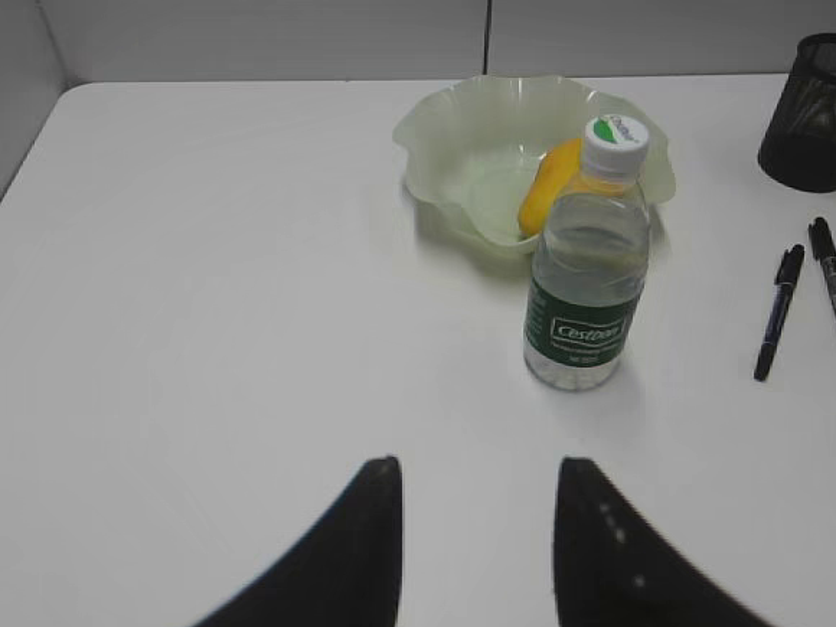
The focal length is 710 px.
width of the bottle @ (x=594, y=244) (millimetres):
58
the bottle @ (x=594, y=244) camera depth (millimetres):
361
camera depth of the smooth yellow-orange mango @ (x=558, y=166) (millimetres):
526
